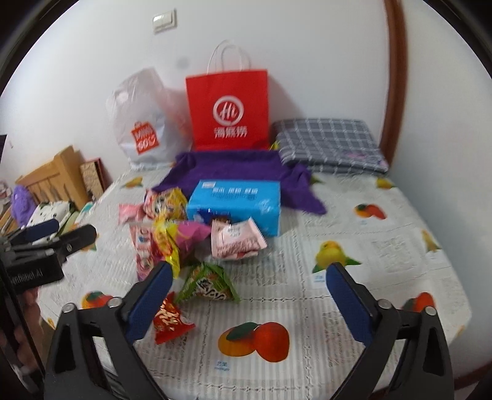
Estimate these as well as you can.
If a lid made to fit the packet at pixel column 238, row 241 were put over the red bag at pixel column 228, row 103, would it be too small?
yes
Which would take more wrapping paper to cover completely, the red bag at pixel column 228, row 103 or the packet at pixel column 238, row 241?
the red bag
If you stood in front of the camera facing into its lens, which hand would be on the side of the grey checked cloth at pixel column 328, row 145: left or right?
left
